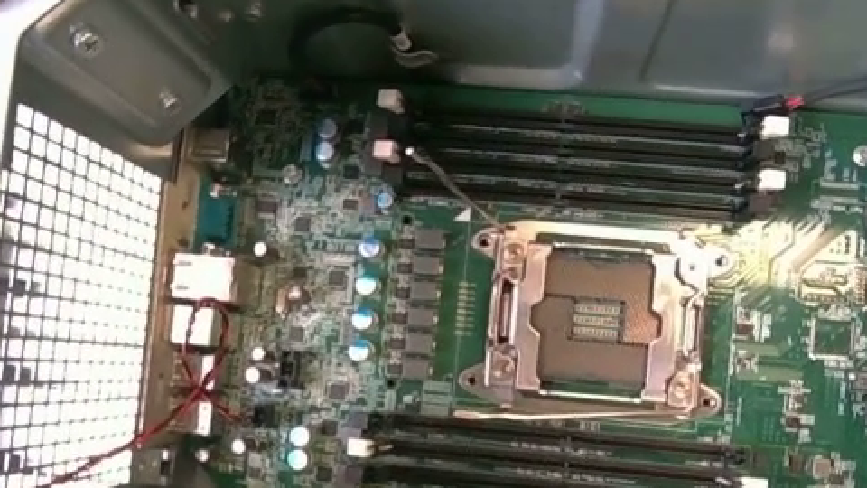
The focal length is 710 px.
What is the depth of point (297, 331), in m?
0.291
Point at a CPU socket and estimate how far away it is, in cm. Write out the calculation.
Position in the image: (596, 304)
Edges: (489, 313), (702, 329)
Size in pixels = sqrt((702 - 489)^2 + (329 - 313)^2) = 214 px
Actual size ≈ 8.3 cm
Distance = focal length * actual size / size in pixels = 710 * 8.3 / 214 = 27.5 cm
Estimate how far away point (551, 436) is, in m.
0.280
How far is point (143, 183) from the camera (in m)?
0.249
